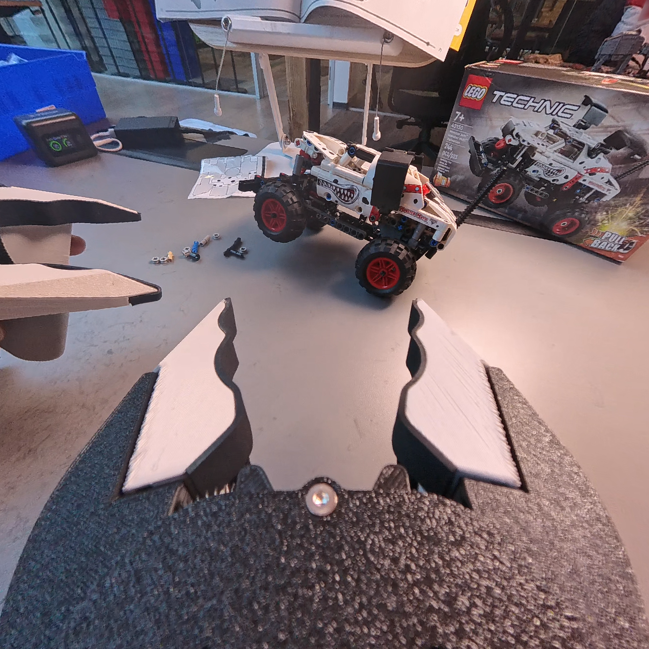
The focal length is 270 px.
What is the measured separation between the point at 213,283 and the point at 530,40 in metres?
3.748

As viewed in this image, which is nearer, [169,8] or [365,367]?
[365,367]

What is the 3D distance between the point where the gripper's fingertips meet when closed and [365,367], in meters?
0.090

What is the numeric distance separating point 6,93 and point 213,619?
73.4 centimetres

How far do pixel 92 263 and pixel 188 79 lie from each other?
504.3 cm

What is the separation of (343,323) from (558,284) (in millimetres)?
243

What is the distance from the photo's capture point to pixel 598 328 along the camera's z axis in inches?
10.01

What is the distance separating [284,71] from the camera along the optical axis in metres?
4.109

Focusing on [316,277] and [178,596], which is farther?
[316,277]

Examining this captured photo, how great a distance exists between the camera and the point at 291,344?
23.2 centimetres

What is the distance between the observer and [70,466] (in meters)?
0.168

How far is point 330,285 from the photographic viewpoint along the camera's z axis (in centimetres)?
28.1

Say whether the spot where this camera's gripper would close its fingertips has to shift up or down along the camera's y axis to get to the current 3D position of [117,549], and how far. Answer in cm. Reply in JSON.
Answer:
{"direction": "down", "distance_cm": 5.4}

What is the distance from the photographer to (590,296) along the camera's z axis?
0.283 m

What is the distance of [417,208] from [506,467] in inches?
8.21

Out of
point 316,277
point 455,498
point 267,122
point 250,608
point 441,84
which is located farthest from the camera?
point 267,122

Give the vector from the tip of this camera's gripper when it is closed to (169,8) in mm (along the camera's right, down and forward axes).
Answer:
(-193, -379, 187)

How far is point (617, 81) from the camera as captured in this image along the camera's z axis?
0.879ft

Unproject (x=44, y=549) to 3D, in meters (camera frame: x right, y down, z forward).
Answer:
(-0.049, 0.040, 0.048)

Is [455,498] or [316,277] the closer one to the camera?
[455,498]

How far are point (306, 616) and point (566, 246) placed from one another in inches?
17.74

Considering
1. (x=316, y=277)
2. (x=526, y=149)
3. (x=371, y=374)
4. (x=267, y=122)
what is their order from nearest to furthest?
(x=371, y=374)
(x=316, y=277)
(x=526, y=149)
(x=267, y=122)

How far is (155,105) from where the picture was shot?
307.0 cm

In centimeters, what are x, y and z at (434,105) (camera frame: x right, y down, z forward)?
(71.3, -141.4, 175.9)

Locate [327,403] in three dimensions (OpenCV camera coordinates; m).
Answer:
(0.002, 0.058, 0.200)

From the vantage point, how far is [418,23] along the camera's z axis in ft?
0.921

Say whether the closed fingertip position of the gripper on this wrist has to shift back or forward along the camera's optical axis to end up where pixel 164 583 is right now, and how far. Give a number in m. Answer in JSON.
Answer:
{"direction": "back", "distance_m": 0.111}
